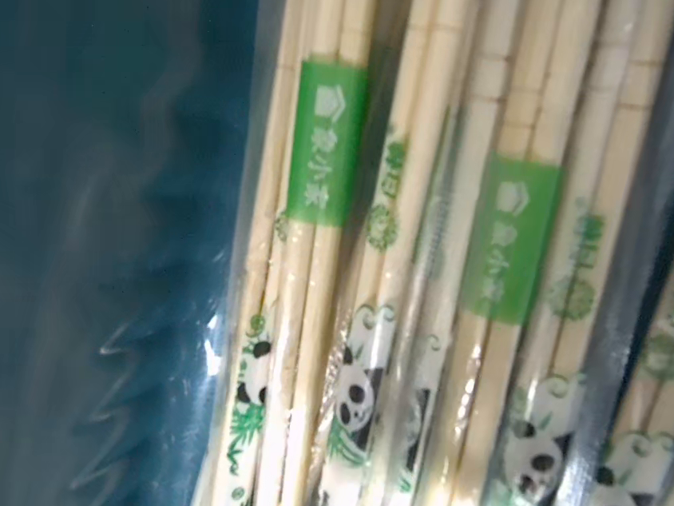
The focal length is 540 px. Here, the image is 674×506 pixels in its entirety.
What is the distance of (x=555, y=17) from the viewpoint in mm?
90

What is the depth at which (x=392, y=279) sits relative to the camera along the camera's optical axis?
0.10 metres

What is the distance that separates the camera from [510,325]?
9.9cm

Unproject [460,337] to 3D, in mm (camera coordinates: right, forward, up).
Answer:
(24, 103, -15)

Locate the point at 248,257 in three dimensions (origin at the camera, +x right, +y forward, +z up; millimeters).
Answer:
(-18, 112, -1)

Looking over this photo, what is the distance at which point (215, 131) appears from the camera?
113mm

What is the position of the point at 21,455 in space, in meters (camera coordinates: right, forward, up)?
(-0.057, 0.094, -0.034)

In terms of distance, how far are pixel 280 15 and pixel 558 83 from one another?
0.05m

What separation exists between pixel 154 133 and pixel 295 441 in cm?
6.5

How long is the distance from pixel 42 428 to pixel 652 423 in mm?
113

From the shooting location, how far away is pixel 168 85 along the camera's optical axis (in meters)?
0.10

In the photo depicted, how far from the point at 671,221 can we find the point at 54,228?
0.348 feet

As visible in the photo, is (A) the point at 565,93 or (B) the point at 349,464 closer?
(A) the point at 565,93

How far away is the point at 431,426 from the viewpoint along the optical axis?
108 mm

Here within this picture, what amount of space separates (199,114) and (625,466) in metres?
0.10

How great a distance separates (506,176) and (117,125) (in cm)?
6.6

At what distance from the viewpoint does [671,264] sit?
9.9 centimetres

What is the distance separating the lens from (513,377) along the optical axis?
0.338 ft

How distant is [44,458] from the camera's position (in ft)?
0.33

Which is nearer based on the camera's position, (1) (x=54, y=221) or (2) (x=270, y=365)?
(1) (x=54, y=221)
